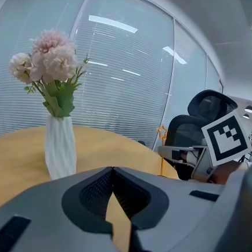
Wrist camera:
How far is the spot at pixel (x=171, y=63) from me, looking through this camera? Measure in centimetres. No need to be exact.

I'd say 88 cm.

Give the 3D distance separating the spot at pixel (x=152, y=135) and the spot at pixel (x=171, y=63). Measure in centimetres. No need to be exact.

That's roughly 93 cm.

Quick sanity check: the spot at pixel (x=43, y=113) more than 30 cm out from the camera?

yes

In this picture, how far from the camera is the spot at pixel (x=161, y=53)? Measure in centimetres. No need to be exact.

Looks like 79 cm.

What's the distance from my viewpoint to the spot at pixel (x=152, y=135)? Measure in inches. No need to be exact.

Roughly 43 in.

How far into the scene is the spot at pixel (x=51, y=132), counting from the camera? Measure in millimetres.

Around 131 mm.

